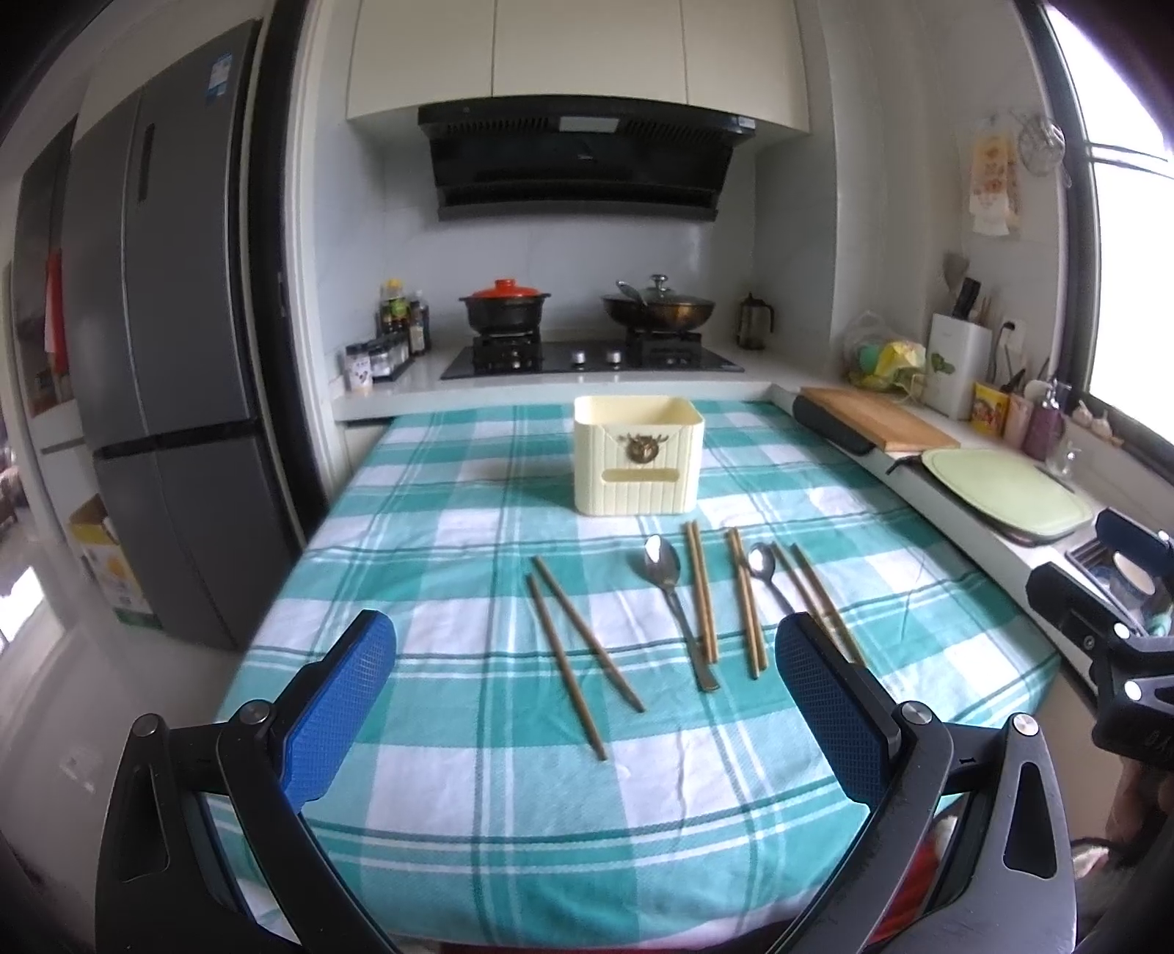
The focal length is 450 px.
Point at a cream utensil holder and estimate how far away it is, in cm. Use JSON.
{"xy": [637, 448], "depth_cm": 54.3}
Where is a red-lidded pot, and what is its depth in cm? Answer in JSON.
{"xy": [503, 310], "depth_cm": 109.4}
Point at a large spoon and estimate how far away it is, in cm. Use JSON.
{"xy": [662, 564], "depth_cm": 46.9}
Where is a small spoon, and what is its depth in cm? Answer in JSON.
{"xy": [760, 561], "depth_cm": 47.1}
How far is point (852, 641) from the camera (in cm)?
36.7
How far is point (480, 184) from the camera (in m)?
1.097
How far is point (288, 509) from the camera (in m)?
0.939
